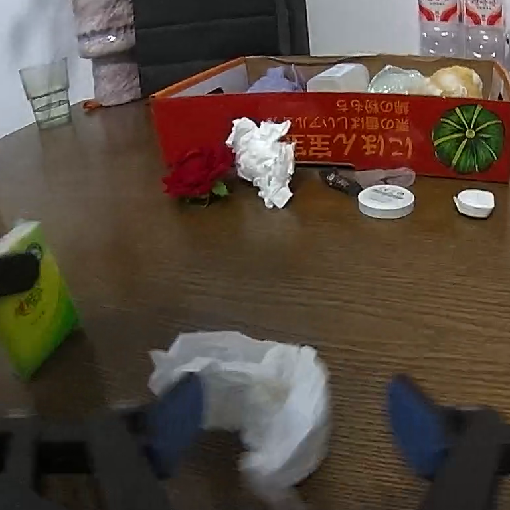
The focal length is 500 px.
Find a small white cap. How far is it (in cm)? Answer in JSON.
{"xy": [473, 203], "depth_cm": 31.9}
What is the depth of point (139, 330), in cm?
25.1
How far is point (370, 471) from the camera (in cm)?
16.9
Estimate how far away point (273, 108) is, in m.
0.394
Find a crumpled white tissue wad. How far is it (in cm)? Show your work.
Location: (265, 160)
Endpoints: (257, 194), (262, 121)
Size in the image = sqrt((262 - 257)^2 + (194 - 121)^2) = 73 px
Real size ≈ 5.7 cm
Distance = focal length * real size / size in the image = 500 * 5.7 / 73 = 39.0 cm
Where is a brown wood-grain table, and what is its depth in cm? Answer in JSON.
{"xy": [495, 293], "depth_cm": 25.3}
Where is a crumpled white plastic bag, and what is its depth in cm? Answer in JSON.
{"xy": [262, 399], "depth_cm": 13.8}
